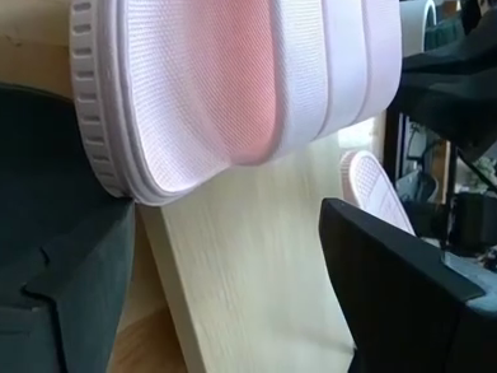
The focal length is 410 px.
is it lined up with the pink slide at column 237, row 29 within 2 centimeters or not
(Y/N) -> N
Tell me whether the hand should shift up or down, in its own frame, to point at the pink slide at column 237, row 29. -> up
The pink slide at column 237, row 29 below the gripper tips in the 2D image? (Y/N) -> N
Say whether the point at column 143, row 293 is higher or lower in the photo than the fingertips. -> lower
